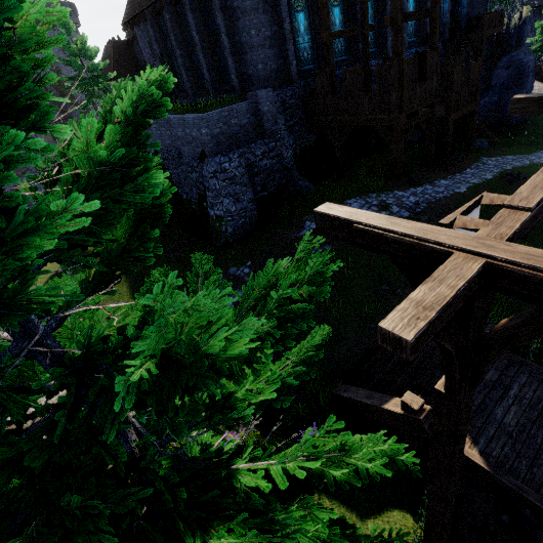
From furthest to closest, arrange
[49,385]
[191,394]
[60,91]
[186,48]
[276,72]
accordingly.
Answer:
1. [60,91]
2. [186,48]
3. [276,72]
4. [49,385]
5. [191,394]

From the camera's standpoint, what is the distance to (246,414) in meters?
4.05

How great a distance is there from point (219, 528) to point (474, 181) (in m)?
17.7

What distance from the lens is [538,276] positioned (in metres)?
2.23

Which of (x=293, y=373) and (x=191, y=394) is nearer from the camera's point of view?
(x=191, y=394)

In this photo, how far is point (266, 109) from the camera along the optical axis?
17.0 meters

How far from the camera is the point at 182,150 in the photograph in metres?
18.5

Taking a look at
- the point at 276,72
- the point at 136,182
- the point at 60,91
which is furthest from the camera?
the point at 60,91

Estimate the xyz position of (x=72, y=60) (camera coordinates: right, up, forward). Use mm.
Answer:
(-15871, 16848, 26709)

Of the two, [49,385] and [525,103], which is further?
[525,103]

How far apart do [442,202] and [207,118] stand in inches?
449

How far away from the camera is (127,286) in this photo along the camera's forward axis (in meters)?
17.8

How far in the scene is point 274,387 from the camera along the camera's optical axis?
14.7 feet

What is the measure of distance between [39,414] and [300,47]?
21.5m

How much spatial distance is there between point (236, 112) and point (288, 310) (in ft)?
52.4

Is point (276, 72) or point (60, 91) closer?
point (276, 72)

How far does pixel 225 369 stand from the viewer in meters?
2.93

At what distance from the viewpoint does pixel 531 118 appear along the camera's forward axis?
29.9m

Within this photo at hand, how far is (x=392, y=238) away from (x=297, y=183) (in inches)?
598

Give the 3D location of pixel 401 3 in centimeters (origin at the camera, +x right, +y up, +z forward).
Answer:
(508, 1046, 1241)

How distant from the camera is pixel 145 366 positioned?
65.7 inches

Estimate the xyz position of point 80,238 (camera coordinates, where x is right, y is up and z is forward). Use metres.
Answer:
(-1.42, 0.25, 2.51)

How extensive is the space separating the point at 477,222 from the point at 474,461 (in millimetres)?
5290
